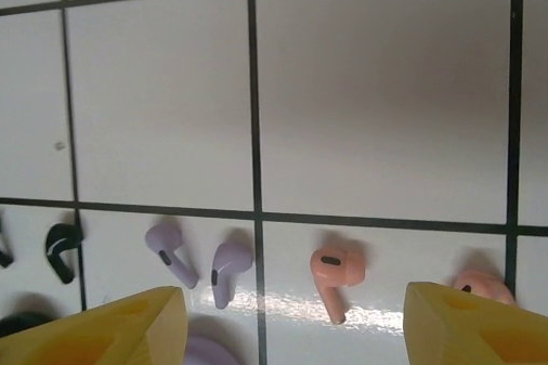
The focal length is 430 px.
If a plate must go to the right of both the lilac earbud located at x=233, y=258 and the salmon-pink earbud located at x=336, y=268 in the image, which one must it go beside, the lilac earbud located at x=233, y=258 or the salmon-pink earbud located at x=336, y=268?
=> the salmon-pink earbud
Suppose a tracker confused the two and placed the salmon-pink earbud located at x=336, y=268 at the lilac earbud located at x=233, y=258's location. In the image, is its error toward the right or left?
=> left
